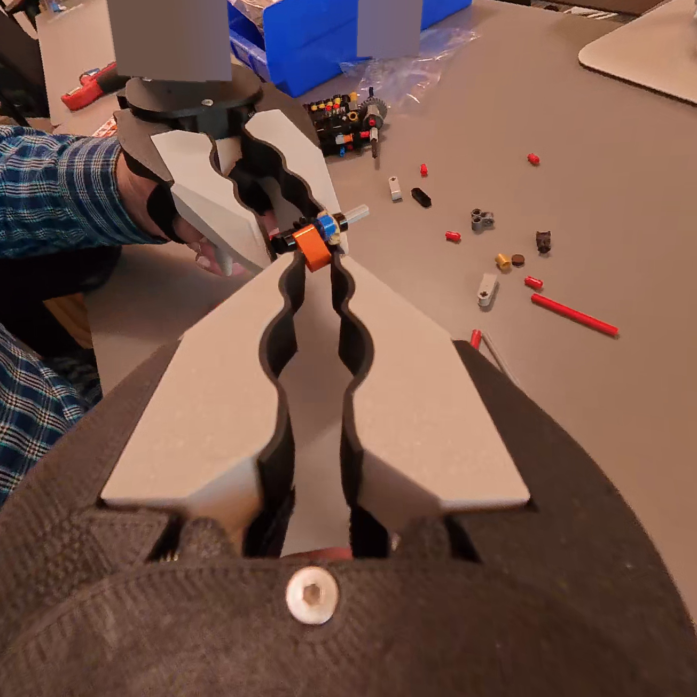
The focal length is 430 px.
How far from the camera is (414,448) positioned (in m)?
0.07

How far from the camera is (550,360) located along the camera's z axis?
0.25 metres

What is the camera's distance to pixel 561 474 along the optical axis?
0.07 metres

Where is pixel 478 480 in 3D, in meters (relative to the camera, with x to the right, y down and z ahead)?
(0.020, 0.020, 0.071)

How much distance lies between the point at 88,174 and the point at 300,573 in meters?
0.34

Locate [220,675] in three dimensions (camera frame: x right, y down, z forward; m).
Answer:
(-0.013, 0.032, 0.047)

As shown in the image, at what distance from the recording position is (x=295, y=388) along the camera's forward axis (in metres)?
0.28

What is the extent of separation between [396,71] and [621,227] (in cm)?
30.6

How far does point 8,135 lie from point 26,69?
2.554ft

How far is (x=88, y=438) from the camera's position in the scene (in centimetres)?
7.1

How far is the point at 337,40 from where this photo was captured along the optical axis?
0.46 meters

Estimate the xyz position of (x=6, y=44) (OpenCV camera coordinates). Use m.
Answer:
(-0.762, -0.675, 0.826)

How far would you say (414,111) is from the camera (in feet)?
1.35

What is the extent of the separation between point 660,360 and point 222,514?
24.8 centimetres

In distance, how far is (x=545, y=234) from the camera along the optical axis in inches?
11.34

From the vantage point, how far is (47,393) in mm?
291
